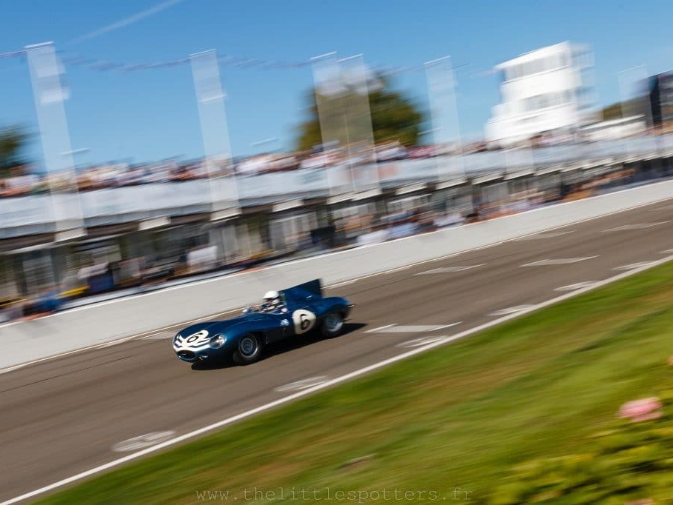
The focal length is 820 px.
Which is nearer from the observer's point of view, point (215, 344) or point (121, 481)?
point (121, 481)

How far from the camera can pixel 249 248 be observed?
25.3 m

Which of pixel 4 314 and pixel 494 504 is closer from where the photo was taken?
pixel 494 504

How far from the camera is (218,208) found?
952 inches

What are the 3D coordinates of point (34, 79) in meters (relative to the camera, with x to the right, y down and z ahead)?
(-6.99, -4.00, 19.06)

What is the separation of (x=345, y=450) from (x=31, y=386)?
8760 millimetres

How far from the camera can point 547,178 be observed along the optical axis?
42.7 meters

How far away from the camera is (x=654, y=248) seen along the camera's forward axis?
68.3 feet

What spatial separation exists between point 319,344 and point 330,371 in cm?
231

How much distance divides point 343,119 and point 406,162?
159 inches

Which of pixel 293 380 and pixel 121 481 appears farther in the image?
pixel 293 380

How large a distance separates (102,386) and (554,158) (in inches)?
1318

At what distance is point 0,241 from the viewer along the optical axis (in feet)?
66.1

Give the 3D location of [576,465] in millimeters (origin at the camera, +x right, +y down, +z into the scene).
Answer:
(1174, 1042, 4039)

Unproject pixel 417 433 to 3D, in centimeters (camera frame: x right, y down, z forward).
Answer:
(66, 148, 673)

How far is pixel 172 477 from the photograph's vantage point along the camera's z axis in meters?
6.98

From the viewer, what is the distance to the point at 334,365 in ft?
37.6

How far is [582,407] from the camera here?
601 centimetres

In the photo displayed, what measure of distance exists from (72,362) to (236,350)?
5338 millimetres

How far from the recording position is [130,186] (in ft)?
76.5

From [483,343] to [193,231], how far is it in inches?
579

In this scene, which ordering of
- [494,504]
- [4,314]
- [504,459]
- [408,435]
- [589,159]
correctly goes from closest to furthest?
1. [494,504]
2. [504,459]
3. [408,435]
4. [4,314]
5. [589,159]

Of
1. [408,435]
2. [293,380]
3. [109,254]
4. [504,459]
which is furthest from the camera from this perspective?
[109,254]
